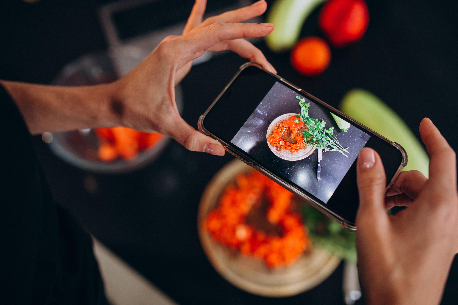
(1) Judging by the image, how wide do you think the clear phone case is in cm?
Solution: 7.1
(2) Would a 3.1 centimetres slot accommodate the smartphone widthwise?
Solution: No
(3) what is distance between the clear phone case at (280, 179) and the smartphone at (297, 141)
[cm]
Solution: 3.2
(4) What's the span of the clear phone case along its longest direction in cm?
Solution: 14.9
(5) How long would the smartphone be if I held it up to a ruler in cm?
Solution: 14.9
